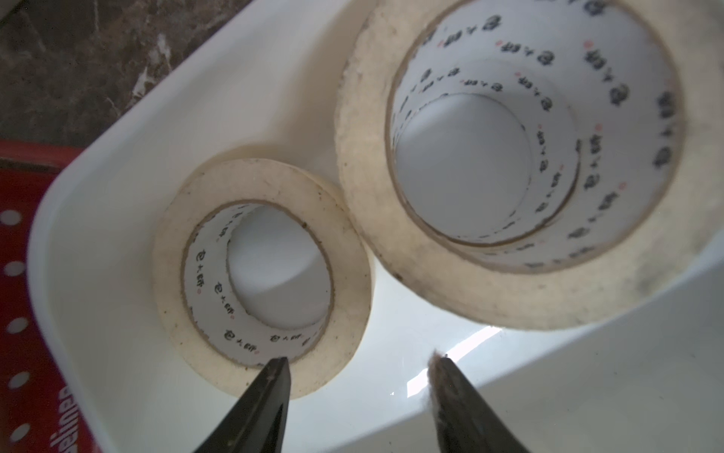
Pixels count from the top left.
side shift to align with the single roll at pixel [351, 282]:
left: 0.4 cm
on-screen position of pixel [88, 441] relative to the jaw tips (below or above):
below
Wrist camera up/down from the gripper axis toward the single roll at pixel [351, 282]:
up
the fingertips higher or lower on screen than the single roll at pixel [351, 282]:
lower
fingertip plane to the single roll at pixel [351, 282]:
3.3 cm
